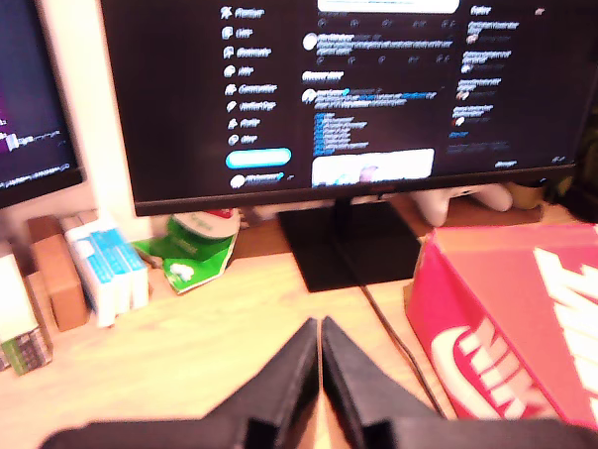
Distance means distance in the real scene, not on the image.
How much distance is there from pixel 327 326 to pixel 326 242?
56.1cm

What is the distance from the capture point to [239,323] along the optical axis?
533 mm

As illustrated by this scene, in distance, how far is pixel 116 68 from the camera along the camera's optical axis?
16.77 inches

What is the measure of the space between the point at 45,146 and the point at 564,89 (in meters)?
0.60

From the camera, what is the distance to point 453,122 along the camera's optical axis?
0.53 metres

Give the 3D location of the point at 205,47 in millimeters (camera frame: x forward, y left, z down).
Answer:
(434, 89, -169)

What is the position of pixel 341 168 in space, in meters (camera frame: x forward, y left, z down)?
(0.520, -0.049, -0.066)

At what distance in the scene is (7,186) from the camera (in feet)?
1.50

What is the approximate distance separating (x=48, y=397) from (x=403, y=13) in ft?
1.71

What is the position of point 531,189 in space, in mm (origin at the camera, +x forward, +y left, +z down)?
(721, -375, -56)

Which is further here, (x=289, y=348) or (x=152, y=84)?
(x=152, y=84)

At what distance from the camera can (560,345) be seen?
34.8 cm

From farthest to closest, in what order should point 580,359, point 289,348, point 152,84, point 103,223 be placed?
point 103,223 > point 152,84 > point 580,359 > point 289,348

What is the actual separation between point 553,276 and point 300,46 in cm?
33.5

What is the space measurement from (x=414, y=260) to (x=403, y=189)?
13.5cm

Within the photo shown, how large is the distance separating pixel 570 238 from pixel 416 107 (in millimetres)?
222

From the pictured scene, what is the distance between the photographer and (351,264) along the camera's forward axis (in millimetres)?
621

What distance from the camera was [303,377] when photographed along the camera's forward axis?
0.10 meters

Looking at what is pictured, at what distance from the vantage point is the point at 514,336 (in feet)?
1.17

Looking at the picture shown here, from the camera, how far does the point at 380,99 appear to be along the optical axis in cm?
49.7

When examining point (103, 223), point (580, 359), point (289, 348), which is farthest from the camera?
point (103, 223)

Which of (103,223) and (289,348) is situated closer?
(289,348)
